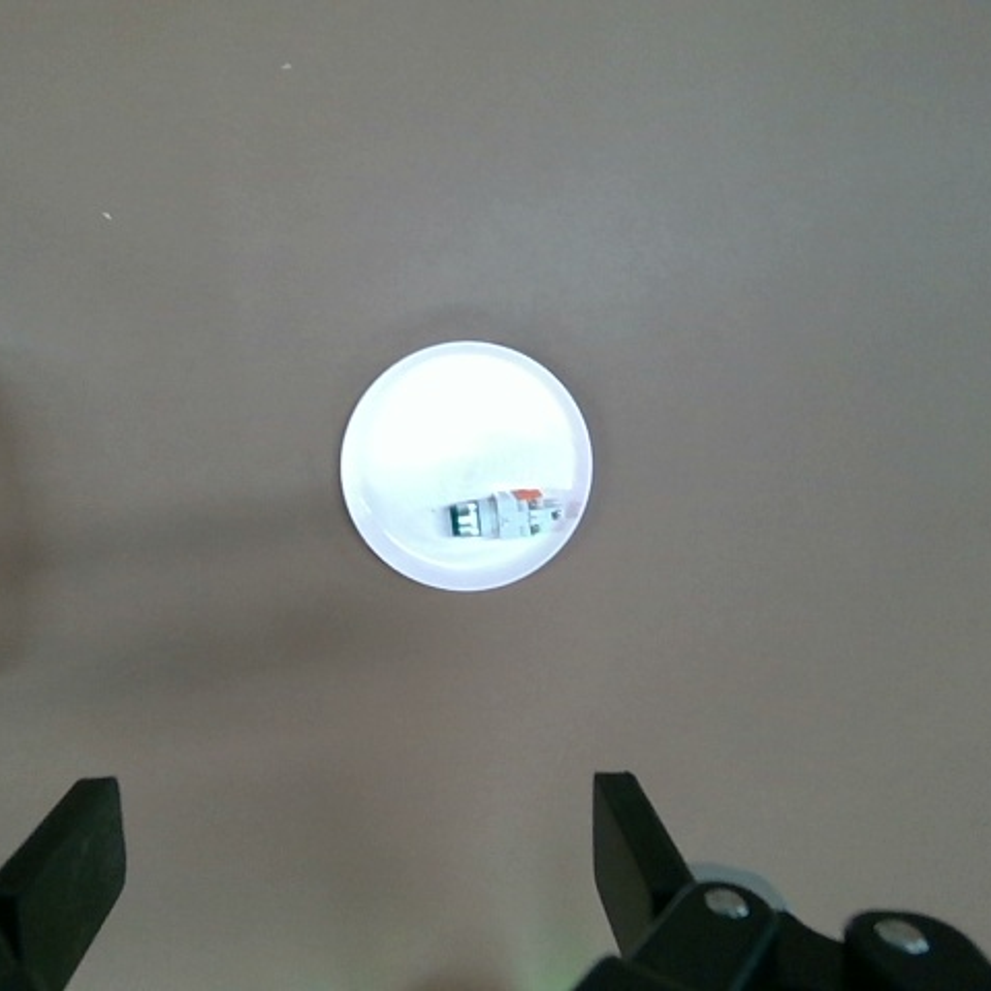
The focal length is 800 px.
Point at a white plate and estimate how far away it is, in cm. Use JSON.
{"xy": [469, 422], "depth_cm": 59.6}
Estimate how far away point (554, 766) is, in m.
0.643
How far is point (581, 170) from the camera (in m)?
0.570
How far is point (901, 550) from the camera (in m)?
0.610
